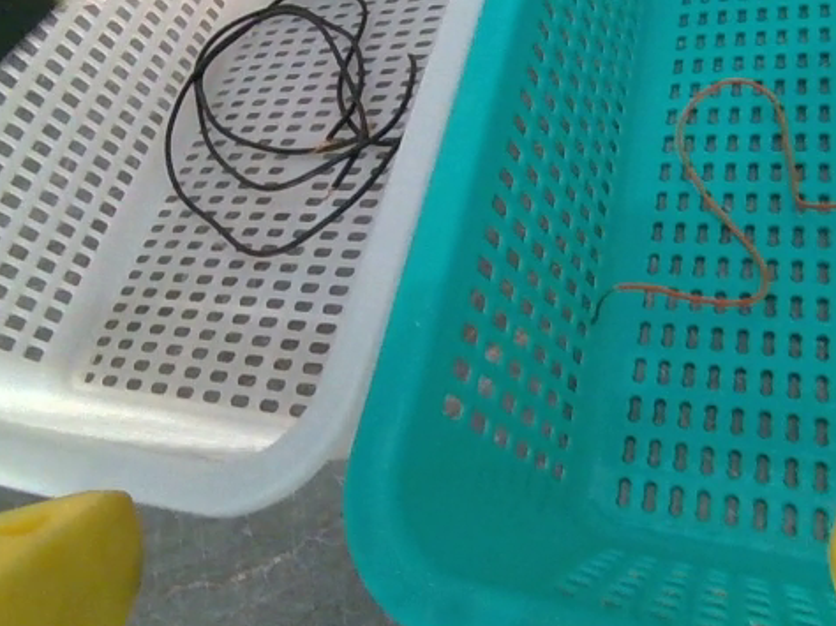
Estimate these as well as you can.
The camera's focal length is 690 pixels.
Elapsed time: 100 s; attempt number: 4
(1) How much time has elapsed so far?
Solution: 100 s
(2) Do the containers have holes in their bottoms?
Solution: Yes, they do.
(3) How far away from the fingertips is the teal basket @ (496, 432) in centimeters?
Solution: About 11.0 cm.
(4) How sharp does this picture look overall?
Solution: It is a little soft and grainy, though the main shapes are still easy to make out.
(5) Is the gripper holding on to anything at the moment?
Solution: No, nothing appears to be held between the yellow tips at the edges of the view.
